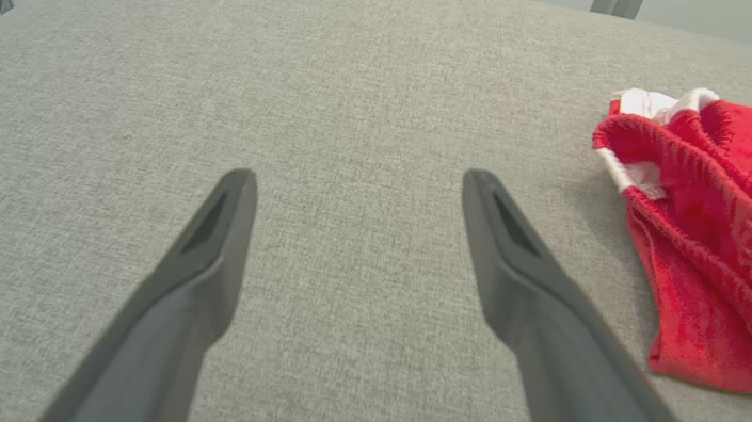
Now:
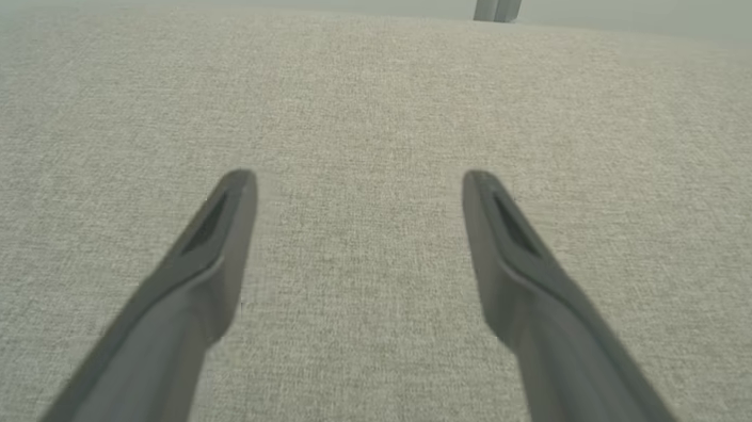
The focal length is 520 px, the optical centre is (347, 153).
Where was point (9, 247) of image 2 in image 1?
[180, 162]
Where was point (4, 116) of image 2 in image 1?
[165, 44]
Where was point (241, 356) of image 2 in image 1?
[397, 294]
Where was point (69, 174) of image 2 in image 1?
[230, 105]
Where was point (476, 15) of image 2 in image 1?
[594, 6]
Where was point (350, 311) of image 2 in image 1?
hidden
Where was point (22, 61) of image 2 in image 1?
out of view
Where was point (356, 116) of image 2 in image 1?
[499, 90]
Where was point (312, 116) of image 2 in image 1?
[455, 84]
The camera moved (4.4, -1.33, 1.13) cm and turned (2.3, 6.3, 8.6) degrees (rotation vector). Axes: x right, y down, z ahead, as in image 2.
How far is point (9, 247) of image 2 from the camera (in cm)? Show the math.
In image 1: (180, 162)
Lens distortion: too large to triangulate
Depth ≈ 21.8 cm
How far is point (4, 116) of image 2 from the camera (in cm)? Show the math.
In image 1: (165, 44)
Lens distortion: too large to triangulate
Depth ≈ 29.4 cm
